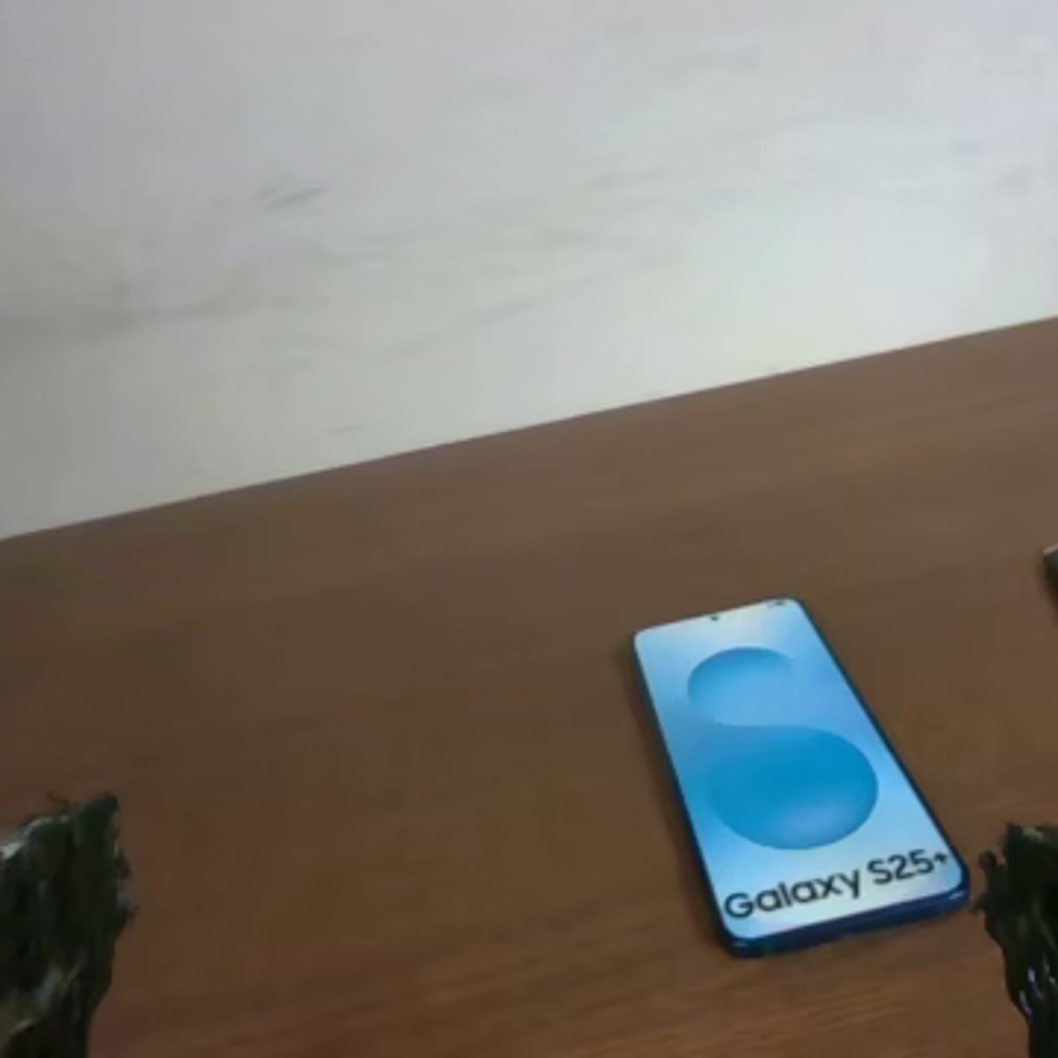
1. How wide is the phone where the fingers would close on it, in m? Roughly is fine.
0.07 meters
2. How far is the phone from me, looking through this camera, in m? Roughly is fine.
0.30 meters
